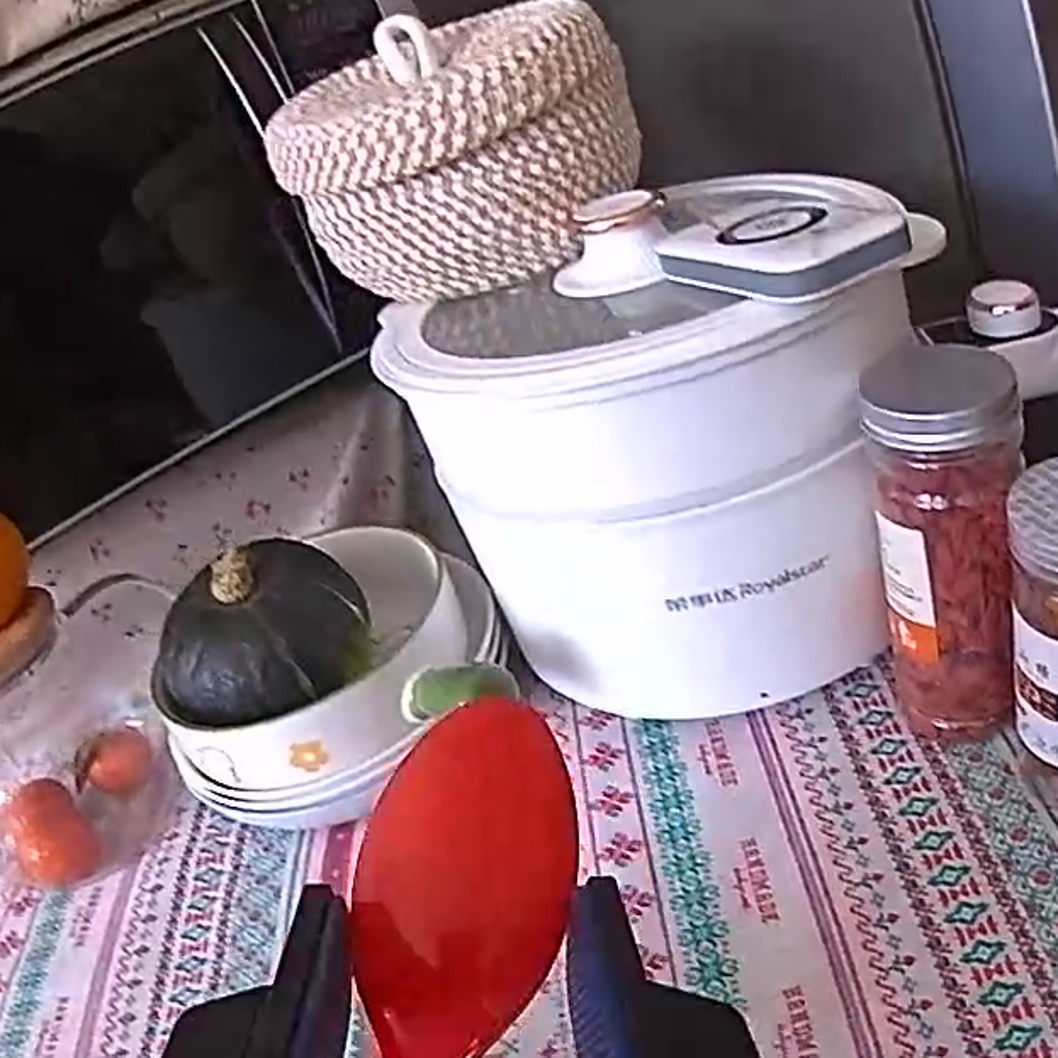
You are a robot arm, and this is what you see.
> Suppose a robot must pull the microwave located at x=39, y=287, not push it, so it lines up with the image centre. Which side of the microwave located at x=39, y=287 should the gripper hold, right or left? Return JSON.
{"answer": "right"}
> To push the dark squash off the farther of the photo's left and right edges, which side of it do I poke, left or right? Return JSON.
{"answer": "left"}
